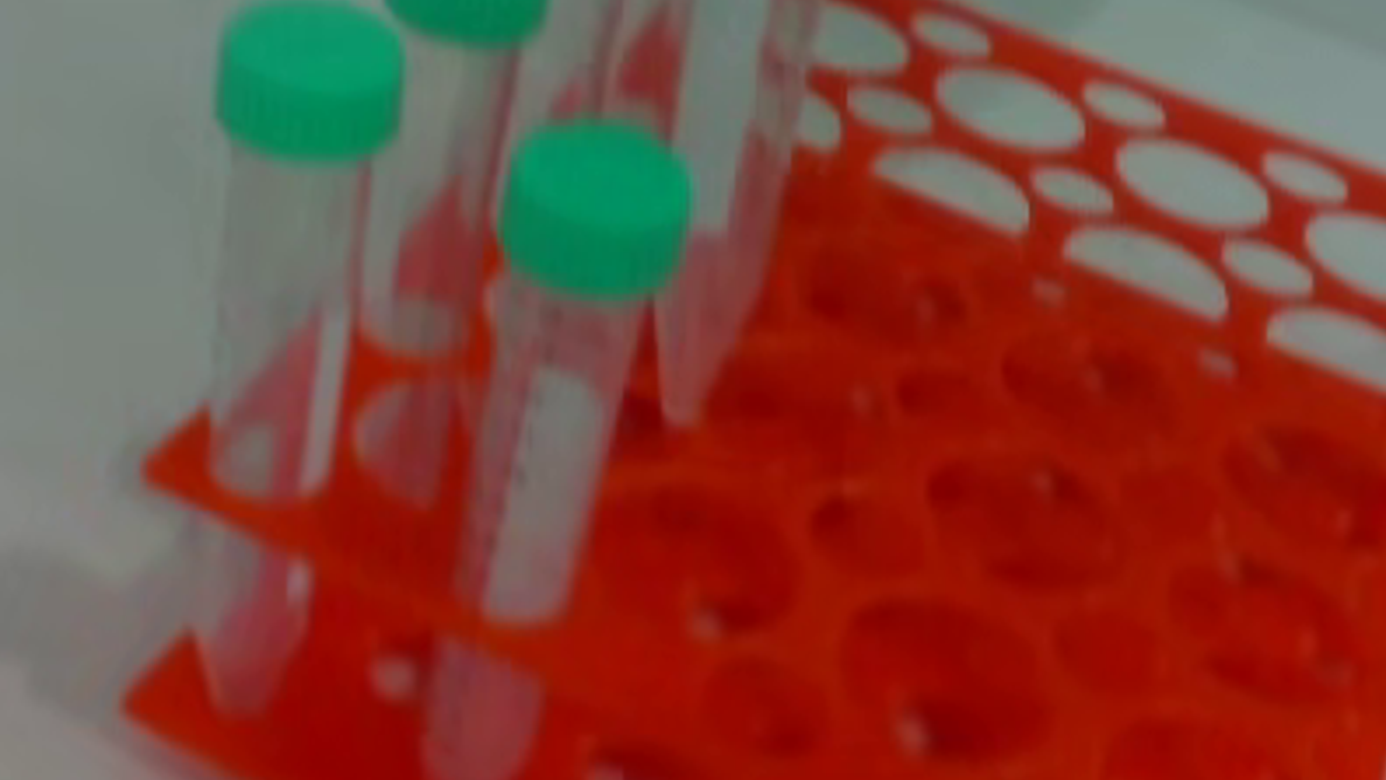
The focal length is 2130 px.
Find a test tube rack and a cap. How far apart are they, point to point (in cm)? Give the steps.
Test tube rack: at (1020, 683), depth ≈ 27.7 cm
Cap: at (600, 194), depth ≈ 22.8 cm
Gap in the image plane ≈ 8.1 cm
Depth gap = 27.7 - 22.8 = 4.9 cm
Total distance = sqrt(gap in the image plane^2 + depth gap^2) = sqrt(8.1^2 + 4.9^2) = 9.5 cm
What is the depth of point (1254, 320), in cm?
36.4
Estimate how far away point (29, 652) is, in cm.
30.9
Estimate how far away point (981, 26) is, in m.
0.430
